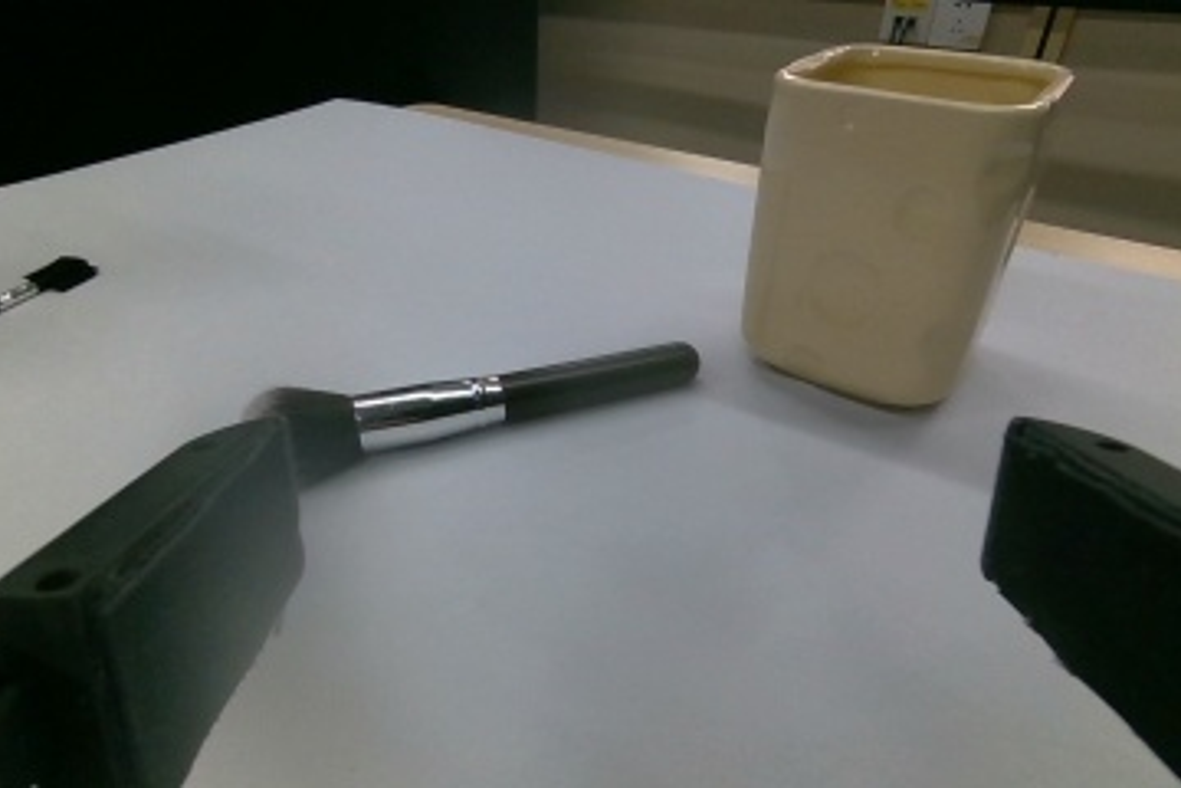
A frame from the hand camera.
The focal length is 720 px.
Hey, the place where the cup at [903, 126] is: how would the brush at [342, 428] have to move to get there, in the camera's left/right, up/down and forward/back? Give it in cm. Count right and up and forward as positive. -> (17.1, 8.9, -2.3)
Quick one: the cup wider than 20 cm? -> no
